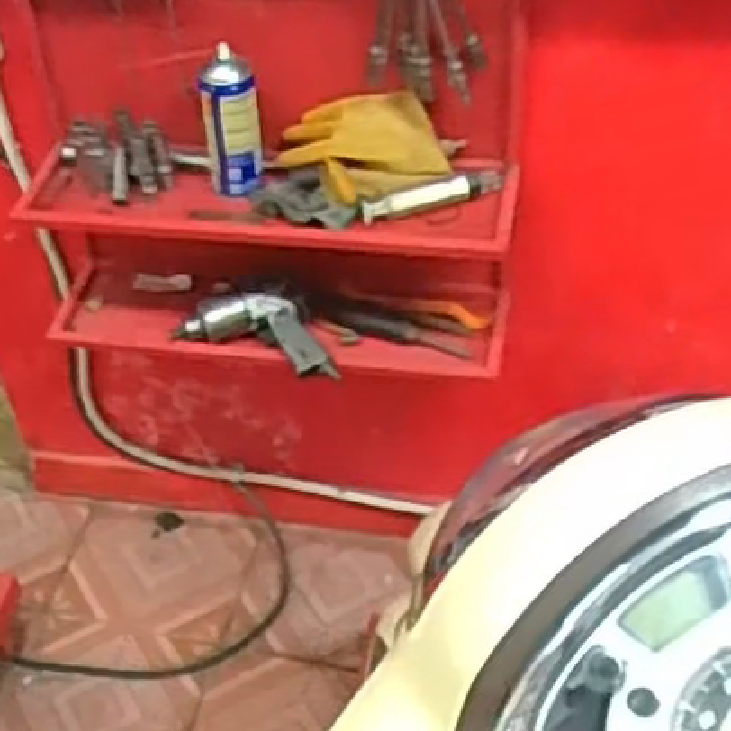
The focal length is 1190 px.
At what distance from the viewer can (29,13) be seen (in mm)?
1480

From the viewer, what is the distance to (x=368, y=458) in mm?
1865

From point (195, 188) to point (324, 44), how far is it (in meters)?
0.234

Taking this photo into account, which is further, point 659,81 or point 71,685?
point 71,685

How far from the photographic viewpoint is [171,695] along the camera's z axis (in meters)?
1.750

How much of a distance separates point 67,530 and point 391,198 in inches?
33.98

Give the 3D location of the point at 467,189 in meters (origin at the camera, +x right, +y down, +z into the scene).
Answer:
(0.120, -0.207, 1.441)

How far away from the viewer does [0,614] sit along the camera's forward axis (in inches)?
66.84

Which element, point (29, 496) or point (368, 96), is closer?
point (368, 96)

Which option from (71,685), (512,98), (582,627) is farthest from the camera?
(71,685)

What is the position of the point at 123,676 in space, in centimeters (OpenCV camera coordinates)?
(-36.8, 47.2, 177.3)

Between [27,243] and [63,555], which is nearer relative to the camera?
[27,243]

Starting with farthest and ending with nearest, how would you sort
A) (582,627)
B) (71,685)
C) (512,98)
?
1. (71,685)
2. (512,98)
3. (582,627)

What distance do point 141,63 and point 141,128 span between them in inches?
3.07

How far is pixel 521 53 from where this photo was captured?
4.561 feet

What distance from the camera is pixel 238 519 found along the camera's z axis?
2021 mm

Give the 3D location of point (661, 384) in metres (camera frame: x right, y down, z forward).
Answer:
(0.379, 0.025, 1.557)

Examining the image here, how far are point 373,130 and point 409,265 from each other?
19.4 cm

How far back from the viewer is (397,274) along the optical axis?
155.4cm

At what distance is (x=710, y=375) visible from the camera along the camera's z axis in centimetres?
153.3

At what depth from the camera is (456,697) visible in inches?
18.85

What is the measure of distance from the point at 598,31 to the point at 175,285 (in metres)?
0.623

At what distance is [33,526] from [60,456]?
134mm
